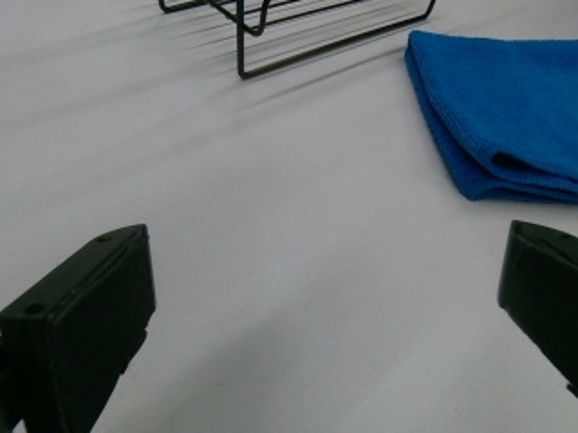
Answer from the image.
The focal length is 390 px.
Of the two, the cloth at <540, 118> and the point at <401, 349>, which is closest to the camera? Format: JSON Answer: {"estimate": "point at <401, 349>"}
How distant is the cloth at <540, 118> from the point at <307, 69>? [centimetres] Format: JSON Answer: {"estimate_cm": 15.1}
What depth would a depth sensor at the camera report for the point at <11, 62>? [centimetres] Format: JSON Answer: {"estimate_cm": 24.1}
